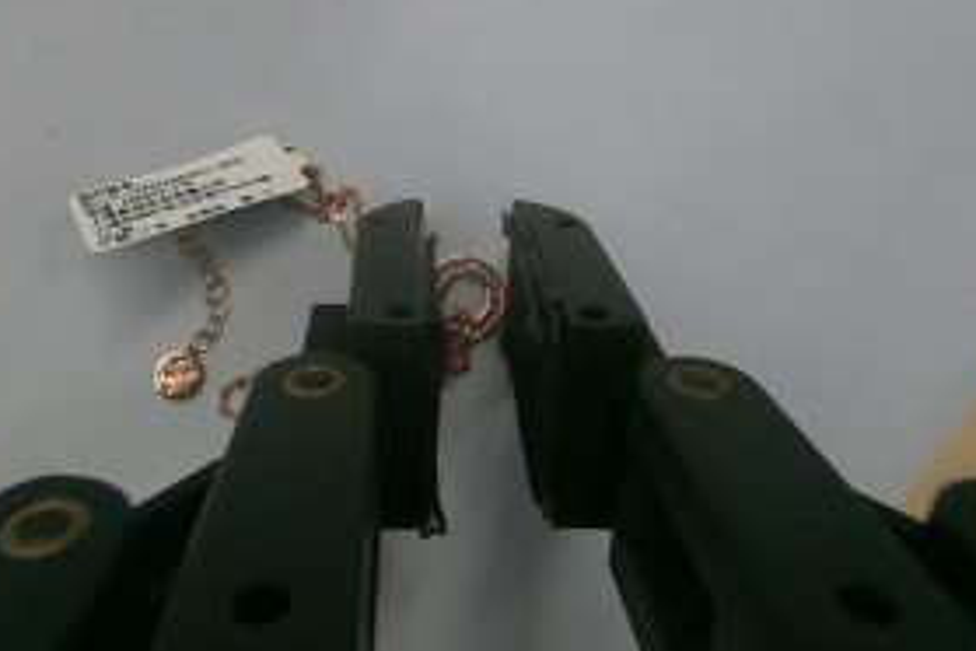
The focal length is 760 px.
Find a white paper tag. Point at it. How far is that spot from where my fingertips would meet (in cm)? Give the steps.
Where the fingertips would meet: at (450, 254), depth ≈ 10.8 cm
White paper tag: at (124, 211), depth ≈ 10.7 cm
Forward = object depth − fingertip depth = 10.7 − 10.8 = -0.1 cm
Right of the fingertips ≈ -4.6 cm
Down from the fingertips ≈ -0.6 cm
Straight-line distance = √(forward² + right² + down²) = √((-0.1)² + (-4.6)² + (-0.6)²) = 4.6 cm
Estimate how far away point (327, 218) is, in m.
0.113
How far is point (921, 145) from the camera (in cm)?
11.8
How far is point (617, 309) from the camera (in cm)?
7.9
